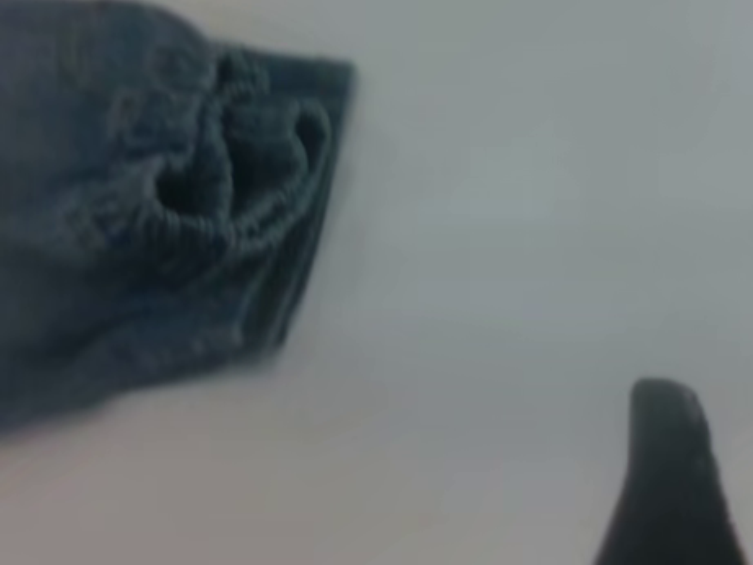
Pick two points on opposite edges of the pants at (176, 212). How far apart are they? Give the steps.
Physical size ≈ 18.2 cm
Edges: (176, 17), (176, 379)
Apparent size = 379 - 17 = 362 px
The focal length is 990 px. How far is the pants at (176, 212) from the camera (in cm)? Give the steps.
Distance from the camera = focal length * physical size / apparent size = 990 * 18.2 / 362 = 49.8 cm
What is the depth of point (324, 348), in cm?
46.9
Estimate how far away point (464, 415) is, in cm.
44.3
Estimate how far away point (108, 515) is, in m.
0.434
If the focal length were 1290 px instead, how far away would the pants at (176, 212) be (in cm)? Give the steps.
Distance from the camera = focal length * physical size / apparent size = 1290 * 18.2 / 362 = 64.9 cm
